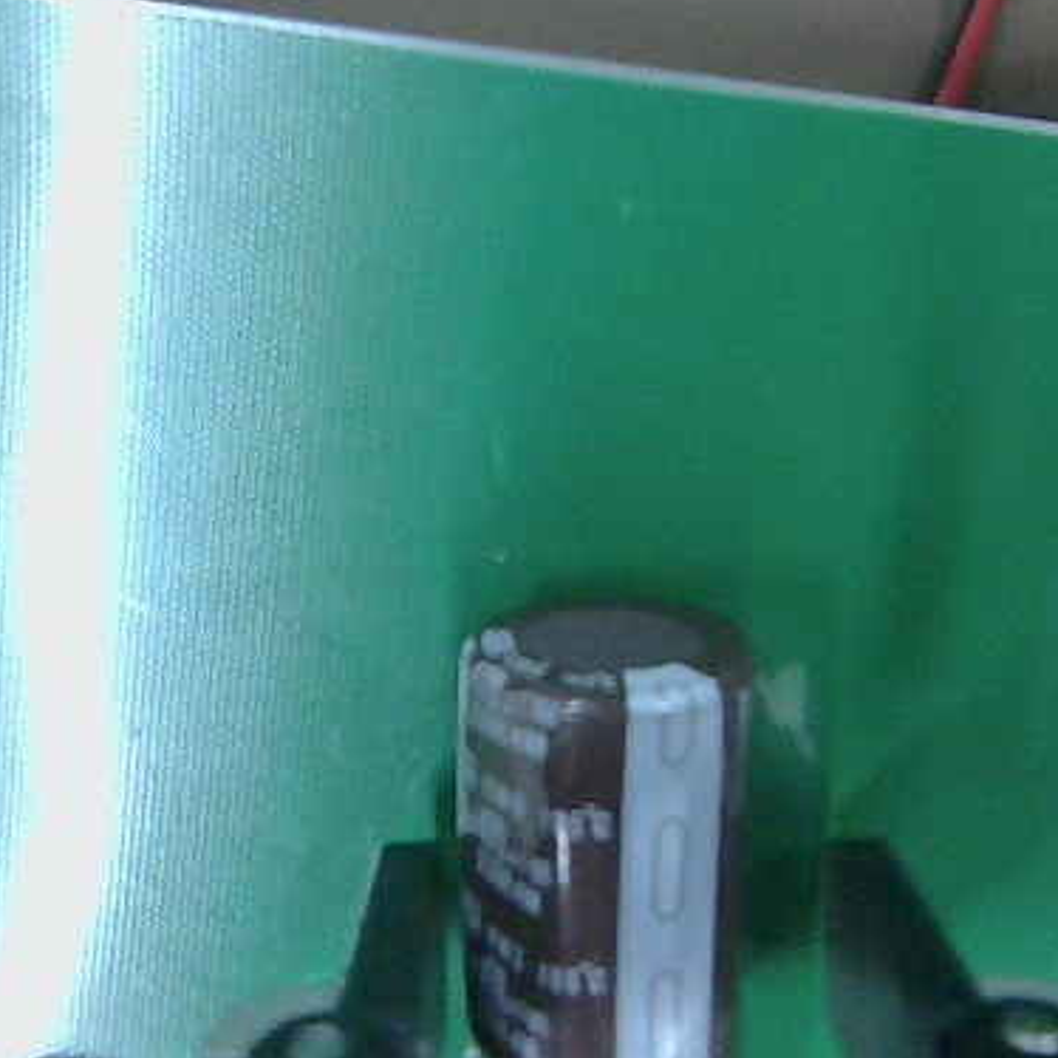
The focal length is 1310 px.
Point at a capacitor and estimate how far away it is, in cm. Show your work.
Position in the image: (603, 711)
Edges: (462, 857), (736, 857)
Size in pixels = 736 − 462 = 274 px
Real size ≈ 2.9 cm
Depth = focal length × real size ÷ size in pixels = 1310 × 2.9 ÷ 274 = 13.9 cm
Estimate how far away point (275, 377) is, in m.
0.150
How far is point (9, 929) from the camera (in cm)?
16.7
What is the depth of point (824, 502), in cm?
14.8
